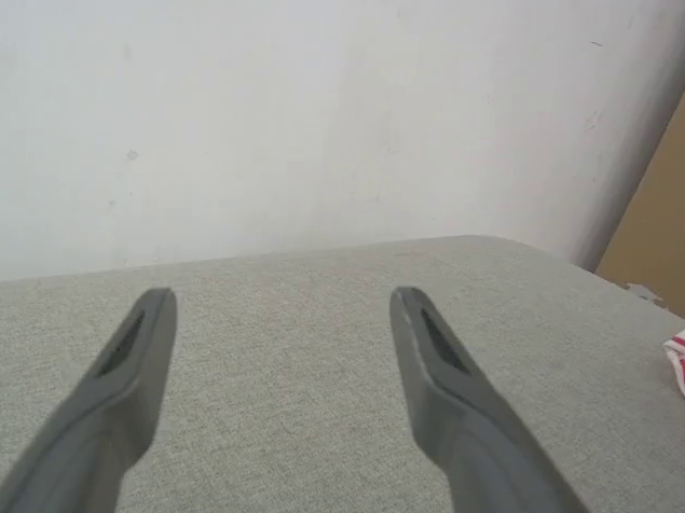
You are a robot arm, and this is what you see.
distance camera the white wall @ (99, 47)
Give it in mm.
Around 418 mm.
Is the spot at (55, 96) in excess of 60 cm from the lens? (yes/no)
No.
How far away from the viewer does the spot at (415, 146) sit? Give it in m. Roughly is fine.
Around 0.68 m.
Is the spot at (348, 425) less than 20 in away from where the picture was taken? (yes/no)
Yes.
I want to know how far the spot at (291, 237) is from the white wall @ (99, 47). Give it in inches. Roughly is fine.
Around 12 in.
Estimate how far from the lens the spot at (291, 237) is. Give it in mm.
Around 629 mm.
